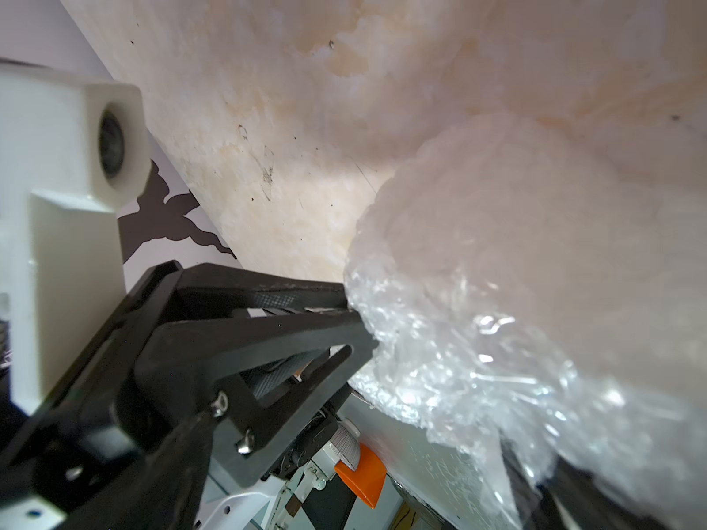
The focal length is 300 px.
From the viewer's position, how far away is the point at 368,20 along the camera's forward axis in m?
0.132

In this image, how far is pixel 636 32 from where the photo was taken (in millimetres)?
82

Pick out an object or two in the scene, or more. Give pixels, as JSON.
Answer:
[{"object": "wrap", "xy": [540, 275]}]

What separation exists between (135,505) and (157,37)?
1.175 ft

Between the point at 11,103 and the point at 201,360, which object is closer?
the point at 11,103

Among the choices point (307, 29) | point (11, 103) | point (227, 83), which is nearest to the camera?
point (11, 103)

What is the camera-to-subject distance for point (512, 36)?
10.1cm

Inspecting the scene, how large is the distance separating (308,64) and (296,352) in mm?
152

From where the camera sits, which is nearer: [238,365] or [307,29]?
[238,365]

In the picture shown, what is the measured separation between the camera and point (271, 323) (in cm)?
11.0

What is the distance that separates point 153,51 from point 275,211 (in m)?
0.196

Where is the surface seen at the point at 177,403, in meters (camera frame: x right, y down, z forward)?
(-0.057, 0.042, 0.098)

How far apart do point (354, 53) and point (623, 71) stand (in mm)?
110

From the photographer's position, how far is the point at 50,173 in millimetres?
76

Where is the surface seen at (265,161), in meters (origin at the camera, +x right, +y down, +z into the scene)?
(-0.081, -0.089, 0.273)

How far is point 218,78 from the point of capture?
247mm

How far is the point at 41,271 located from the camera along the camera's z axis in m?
0.094

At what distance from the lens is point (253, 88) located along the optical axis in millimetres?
222
